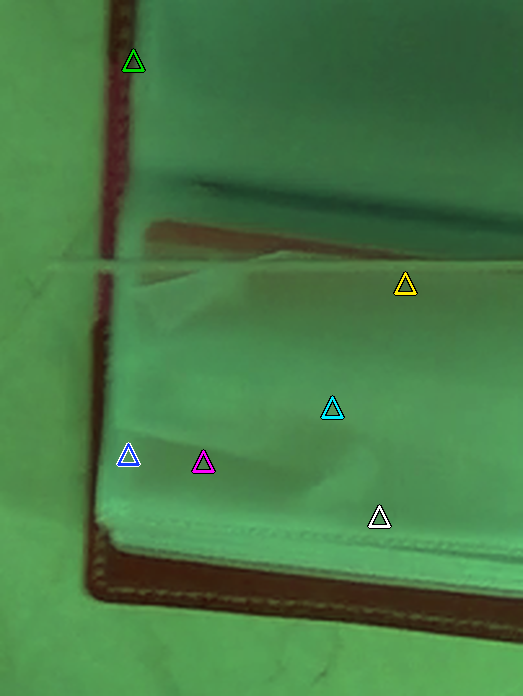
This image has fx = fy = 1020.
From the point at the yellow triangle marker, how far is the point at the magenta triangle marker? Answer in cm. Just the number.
4.7
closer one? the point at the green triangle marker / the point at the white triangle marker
point at the green triangle marker
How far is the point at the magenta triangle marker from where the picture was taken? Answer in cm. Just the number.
17.0
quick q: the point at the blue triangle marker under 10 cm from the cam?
no
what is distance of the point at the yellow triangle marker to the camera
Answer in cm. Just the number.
14.8
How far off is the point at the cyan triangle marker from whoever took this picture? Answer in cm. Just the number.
15.9
